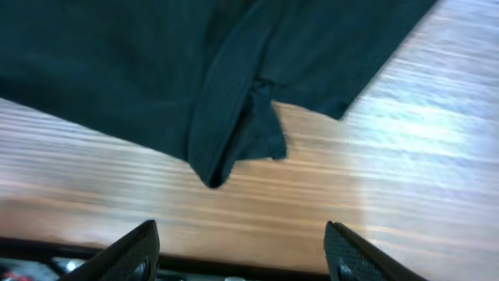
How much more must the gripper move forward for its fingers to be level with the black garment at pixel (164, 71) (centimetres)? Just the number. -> 7.9
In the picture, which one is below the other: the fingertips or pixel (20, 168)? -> The fingertips.
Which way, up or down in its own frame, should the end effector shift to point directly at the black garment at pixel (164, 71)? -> up
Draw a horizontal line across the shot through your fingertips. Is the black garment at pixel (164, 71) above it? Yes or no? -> Yes.
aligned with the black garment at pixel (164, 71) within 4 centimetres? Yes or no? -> No.
